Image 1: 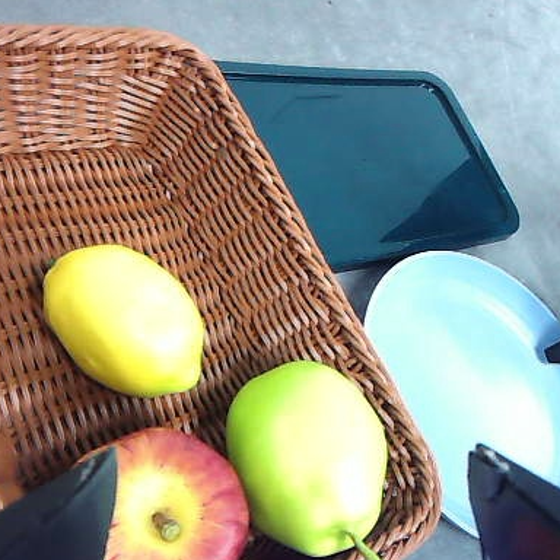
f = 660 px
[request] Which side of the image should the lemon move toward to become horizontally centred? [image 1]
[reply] Right
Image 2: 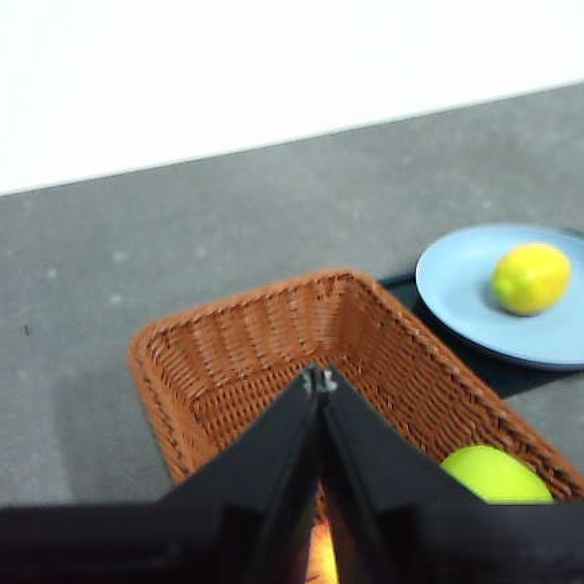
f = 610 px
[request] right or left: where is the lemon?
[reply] Right
